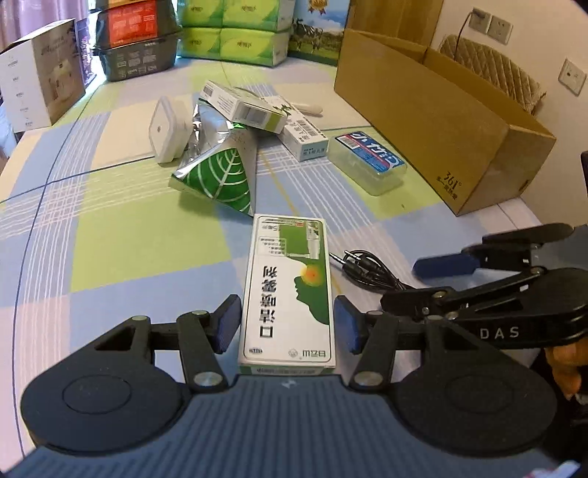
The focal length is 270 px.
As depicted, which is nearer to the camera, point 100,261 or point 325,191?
point 100,261

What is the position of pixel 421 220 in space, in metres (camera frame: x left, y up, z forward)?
(-0.142, 0.015, 0.272)

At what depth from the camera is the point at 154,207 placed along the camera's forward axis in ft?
0.79

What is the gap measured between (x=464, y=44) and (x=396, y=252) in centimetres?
90.4

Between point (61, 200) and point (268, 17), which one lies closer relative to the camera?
point (61, 200)

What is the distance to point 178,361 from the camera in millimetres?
158

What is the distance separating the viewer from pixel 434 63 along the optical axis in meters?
0.42

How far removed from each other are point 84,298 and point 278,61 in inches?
22.35

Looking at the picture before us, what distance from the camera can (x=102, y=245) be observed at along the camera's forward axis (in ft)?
0.68

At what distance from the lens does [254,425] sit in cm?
4.6

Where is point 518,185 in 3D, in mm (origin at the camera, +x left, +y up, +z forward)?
(-340, 72, 297)

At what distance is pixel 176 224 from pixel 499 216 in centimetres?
39.8

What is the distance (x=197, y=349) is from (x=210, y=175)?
18.1 cm

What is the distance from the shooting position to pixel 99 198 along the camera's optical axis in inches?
9.48

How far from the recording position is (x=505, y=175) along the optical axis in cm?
24.9

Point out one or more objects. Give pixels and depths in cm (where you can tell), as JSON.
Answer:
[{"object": "open brown cardboard box", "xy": [434, 121], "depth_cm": 27.3}, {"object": "blue label", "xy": [368, 162], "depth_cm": 27.4}, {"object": "green-and-white cardboard medicine box", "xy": [289, 291]}, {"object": "checked blue-and-green tablecloth", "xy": [147, 228], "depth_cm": 22.6}]

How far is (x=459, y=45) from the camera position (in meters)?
0.63

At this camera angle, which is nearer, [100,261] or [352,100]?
[100,261]
